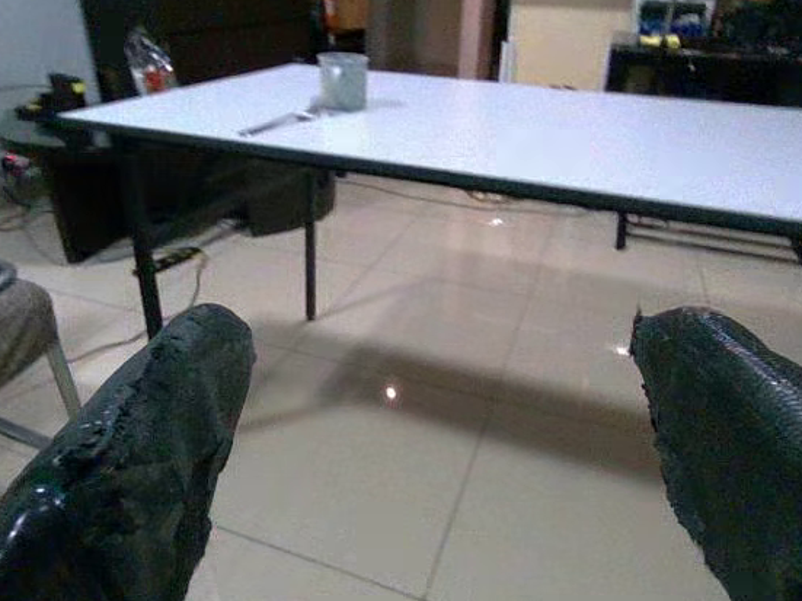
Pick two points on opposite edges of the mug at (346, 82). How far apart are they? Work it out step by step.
True span ≈ 7.1 cm
Edge pixels: (320, 82), (366, 82)
Span in the image = 366 − 320 = 46 px
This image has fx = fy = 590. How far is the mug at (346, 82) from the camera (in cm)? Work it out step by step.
Depth = focal length × true span / span in the image = 590 × 7.1 / 46 = 91.1 cm
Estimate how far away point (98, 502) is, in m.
0.06
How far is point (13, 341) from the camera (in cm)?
93.2
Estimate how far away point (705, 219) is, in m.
0.57
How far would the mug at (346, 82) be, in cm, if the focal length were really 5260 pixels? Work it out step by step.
Depth = focal length × true span / span in the image = 5260 × 7.1 / 46 = 811.9 cm
